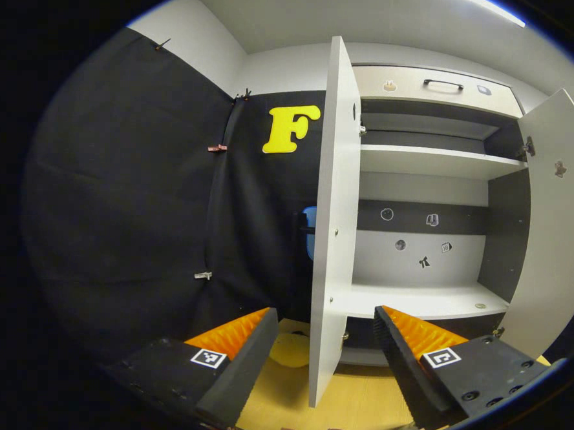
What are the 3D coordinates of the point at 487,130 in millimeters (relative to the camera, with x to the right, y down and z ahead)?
(637, -328, 379)

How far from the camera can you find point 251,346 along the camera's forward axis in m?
0.093

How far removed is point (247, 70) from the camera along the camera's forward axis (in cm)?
127.6

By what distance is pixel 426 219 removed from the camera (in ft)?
1.965

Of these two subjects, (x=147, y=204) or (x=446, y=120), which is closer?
(x=446, y=120)

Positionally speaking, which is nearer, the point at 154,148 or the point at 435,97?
the point at 435,97

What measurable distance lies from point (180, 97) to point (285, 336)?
4.107ft

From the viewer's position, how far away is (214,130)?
0.970 m

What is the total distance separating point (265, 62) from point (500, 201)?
6.027ft

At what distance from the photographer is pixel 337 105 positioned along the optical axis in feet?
0.693

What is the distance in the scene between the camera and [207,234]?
99.1 cm

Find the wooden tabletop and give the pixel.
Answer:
[353, 397]

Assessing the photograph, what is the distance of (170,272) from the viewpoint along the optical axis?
767 mm

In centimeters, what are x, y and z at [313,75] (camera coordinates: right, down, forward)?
(11.5, -102.0, 104.0)

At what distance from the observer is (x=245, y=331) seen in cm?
11.2

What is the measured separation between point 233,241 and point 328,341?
2.804 feet

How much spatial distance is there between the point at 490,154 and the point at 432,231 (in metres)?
0.410

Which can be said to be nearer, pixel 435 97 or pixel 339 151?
pixel 339 151
